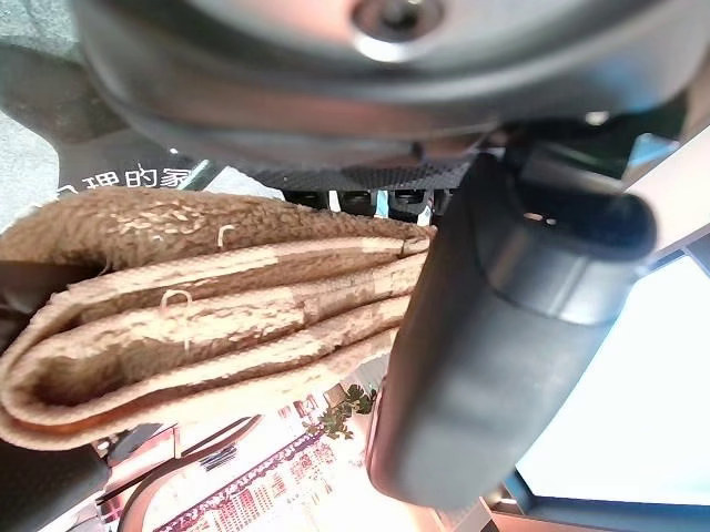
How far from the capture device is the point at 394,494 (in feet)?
0.34

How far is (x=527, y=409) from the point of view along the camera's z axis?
0.239ft

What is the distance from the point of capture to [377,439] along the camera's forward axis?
0.10 m

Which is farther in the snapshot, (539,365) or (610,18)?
(539,365)

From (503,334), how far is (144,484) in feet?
3.84

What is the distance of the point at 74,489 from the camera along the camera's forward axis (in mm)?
150

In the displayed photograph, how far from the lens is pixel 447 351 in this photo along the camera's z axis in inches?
2.75

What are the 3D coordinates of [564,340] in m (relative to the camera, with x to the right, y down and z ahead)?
(0.035, 0.011, 0.062)

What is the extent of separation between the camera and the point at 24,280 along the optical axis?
0.310 ft

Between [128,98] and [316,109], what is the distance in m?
0.03

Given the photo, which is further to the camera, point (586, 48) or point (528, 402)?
point (528, 402)

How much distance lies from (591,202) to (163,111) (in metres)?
0.07

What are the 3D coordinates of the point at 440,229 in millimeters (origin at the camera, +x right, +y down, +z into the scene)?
(14, -10, 69)

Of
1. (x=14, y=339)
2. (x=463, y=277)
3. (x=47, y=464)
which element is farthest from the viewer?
(x=47, y=464)

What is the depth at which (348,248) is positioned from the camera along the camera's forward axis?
101 mm

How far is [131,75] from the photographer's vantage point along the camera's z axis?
0.172 feet

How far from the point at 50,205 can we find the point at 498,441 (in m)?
0.14

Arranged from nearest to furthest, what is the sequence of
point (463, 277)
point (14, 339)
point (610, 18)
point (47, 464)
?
1. point (610, 18)
2. point (463, 277)
3. point (14, 339)
4. point (47, 464)

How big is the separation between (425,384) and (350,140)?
5.4 cm

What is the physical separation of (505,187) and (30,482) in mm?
211

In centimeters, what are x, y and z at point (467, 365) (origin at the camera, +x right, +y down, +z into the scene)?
(2.0, 1.8, 6.9)

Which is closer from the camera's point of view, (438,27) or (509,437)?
(438,27)

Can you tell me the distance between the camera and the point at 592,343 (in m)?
0.06
